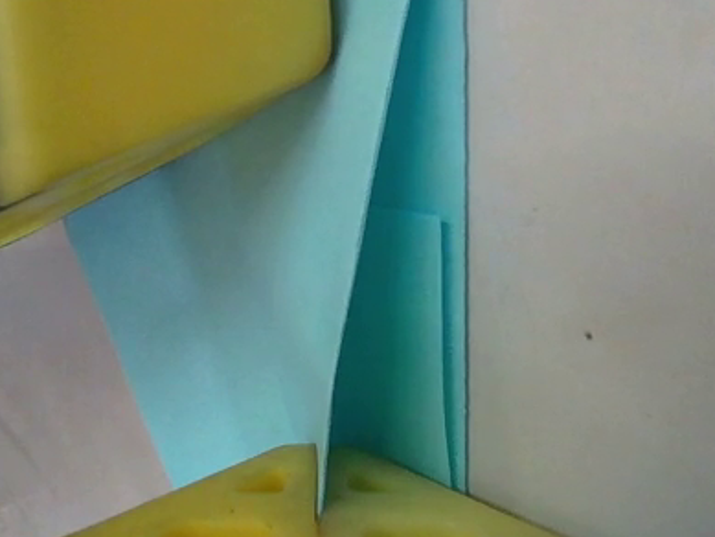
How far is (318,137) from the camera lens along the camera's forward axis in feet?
0.289

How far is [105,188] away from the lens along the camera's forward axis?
0.095 metres

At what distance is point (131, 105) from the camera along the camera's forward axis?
6.6cm

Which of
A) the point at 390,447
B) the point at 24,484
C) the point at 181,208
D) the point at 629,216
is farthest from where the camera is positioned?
the point at 24,484

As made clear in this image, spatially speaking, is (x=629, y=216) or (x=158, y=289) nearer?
(x=629, y=216)

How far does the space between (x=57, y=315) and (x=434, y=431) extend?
0.381 ft

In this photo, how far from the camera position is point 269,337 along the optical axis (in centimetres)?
10.3

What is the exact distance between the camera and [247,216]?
10.1 cm

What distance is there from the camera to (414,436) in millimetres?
85

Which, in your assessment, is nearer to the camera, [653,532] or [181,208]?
[653,532]

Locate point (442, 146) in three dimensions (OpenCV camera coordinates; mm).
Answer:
(9, -13, 76)

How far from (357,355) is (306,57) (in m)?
0.036

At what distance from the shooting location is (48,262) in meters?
0.166

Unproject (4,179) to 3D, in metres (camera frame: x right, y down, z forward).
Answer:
(-0.031, -0.008, 0.061)

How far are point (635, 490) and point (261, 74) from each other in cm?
5.4

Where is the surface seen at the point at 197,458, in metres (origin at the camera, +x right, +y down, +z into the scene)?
(-0.028, 0.033, 0.126)

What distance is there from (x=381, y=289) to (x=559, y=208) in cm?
2.4

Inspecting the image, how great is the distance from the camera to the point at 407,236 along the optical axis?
0.263 ft

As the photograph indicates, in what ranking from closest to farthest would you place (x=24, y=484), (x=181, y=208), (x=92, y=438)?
(x=181, y=208) < (x=92, y=438) < (x=24, y=484)

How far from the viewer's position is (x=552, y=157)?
2.66 inches

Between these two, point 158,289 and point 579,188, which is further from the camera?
point 158,289

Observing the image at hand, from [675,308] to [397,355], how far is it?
1.25 inches

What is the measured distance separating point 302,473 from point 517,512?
0.077 ft
